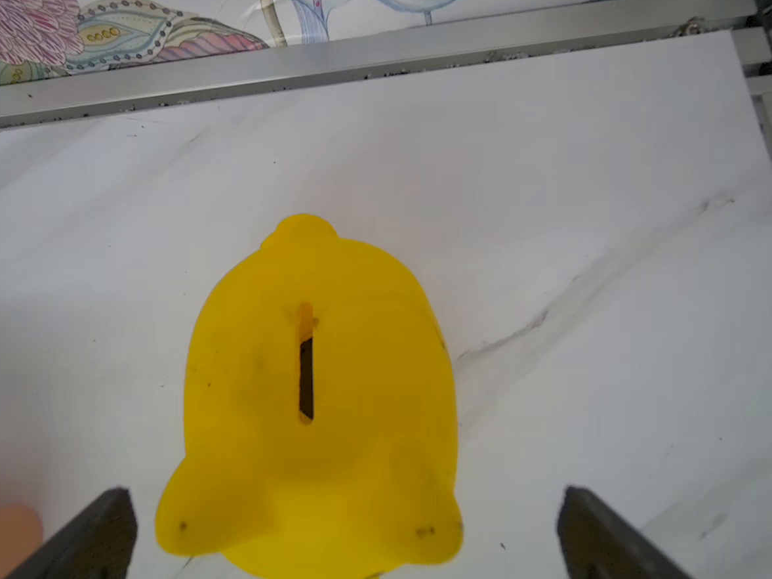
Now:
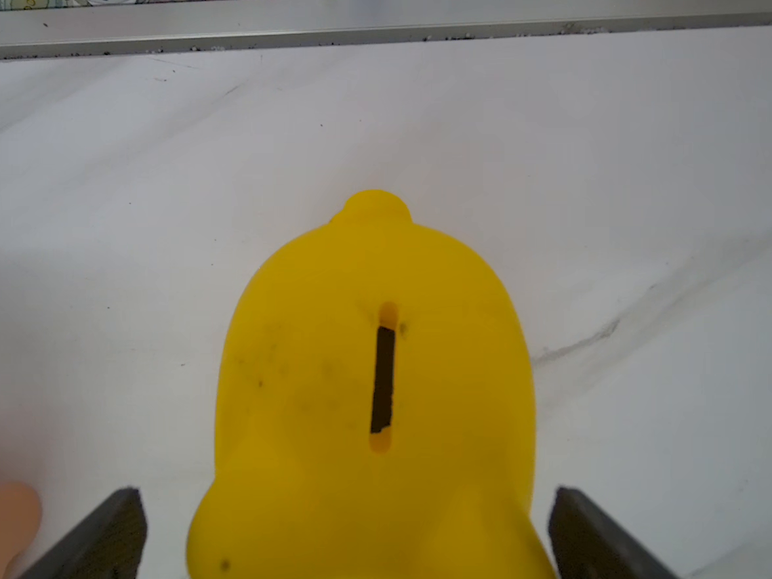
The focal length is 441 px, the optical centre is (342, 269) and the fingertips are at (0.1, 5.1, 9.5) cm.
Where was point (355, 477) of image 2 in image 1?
[287, 446]
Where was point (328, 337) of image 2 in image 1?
[258, 338]
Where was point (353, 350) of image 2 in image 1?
[279, 345]
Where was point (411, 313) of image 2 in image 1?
[324, 309]
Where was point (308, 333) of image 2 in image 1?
[239, 335]
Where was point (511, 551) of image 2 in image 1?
[414, 485]
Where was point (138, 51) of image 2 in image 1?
[112, 111]
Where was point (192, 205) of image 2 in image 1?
[163, 242]
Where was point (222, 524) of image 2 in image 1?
[180, 495]
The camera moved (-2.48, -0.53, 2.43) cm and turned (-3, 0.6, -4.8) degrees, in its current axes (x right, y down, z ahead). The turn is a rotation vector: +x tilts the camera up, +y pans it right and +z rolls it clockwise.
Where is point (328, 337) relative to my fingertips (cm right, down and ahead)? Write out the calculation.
Same point in image 1: (258, 338)
Lens distortion: small
With the camera's turn undone = (258, 338) rotated by (3, -0.6, 4.8) degrees = (249, 307)
Parallax in x = 249 − 328 = -79 px
Pixels from centre = 249 − 342 = -93 px
Depth = (focal length × move right − pixels from centre × move ahead) ÷ parallax = (441 × (-2.48) − (-93) × 2.43) ÷ (-79) = (-1093.68 − (-225.99)) ÷ (-79) = -867.69 ÷ (-79) = 11.0 cm
Right of the camera = (x − centre x) × depth ÷ focal length = (328 − 342) × 11.0 ÷ 441 = -0.3 cm
Down from the camera = (y − centre y) × depth ÷ focal length = (337 − 269) × 11.0 ÷ 441 = 1.7 cm
Offset = (right, down, depth) − fingertips = (-0.3, 1.7, 11.0) − (0.1, 5.1, 9.5) = (-0.4, -3.4, 1.5) cm
If I closed now, would that point be between the fingertips? no
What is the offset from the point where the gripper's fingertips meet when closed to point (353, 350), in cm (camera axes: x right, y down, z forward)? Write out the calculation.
Same point in image 1: (279, 345)
Lens distortion: small
With the camera's turn undone = (279, 345) rotated by (3, -0.6, 4.8) degrees = (270, 316)
Parallax in x = 270 − 353 = -83 px
Pixels from centre = 270 − 342 = -72 px
Depth = (focal length × move right − pixels from centre × move ahead) ÷ parallax = (441 × (-2.48) − (-72) × 2.43) ÷ (-83) = (-1093.68 − (-174.96)) ÷ (-83) = -918.72 ÷ (-83) = 11.1 cm
Right of the camera = (x − centre x) × depth ÷ focal length = (353 − 342) × 11.1 ÷ 441 = 0.3 cm
Down from the camera = (y − centre y) × depth ÷ focal length = (350 − 269) × 11.1 ÷ 441 = 2.0 cm
Offset = (right, down, depth) − fingertips = (0.3, 2.0, 11.1) − (0.1, 5.1, 9.5) = (0.2, -3.1, 1.6) cm
If I closed now, would that point be between the fingertips? no
